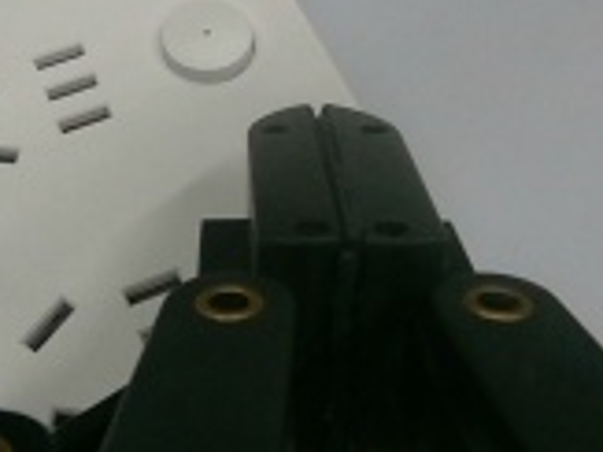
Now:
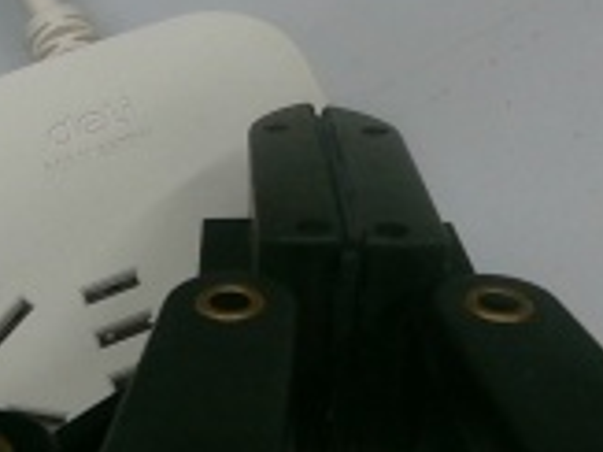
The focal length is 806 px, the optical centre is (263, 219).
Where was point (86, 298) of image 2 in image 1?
[36, 66]
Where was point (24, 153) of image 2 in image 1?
out of view
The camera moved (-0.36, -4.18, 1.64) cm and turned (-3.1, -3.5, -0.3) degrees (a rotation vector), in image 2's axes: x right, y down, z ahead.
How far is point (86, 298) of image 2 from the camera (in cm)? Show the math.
In image 1: (36, 66)
Lens distortion: small
Corrected for the turn = (36, 66) rotated by (3.1, 3.5, 0.3) degrees = (87, 22)
Parallax in y = 22 - 298 = -276 px
Pixels from centre = 22 - 219 = -197 px
Depth = (focal length * move down - pixels from centre * move ahead) / parallax = (806 * (-4.18) - (-197) * 1.64) / (-276) = (-3369.08 - (-323.08)) / (-276) = -3046 / (-276) = 11.0 cm
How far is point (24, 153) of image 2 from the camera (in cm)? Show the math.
In image 1: out of view, so can't triangulate
Estimated depth: about 12.0 cm
